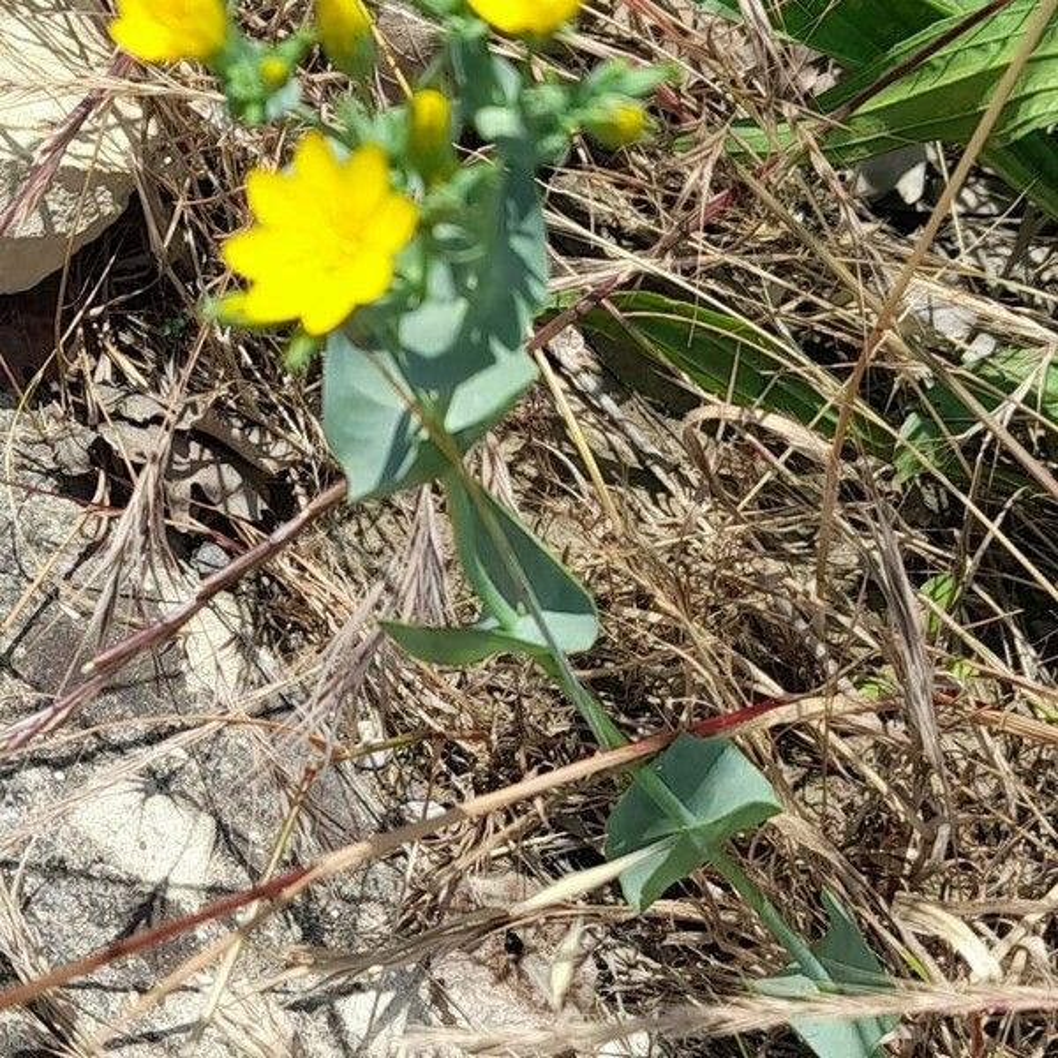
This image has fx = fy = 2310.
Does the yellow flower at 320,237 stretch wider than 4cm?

No

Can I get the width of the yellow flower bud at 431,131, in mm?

Close to 5mm.

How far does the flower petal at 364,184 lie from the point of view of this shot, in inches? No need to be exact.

About 10in.

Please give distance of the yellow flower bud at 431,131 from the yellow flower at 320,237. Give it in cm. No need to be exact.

About 2cm, straight-line.

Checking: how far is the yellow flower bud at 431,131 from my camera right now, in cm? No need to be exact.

It's 27cm away.

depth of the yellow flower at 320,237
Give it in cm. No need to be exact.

26cm from the camera.

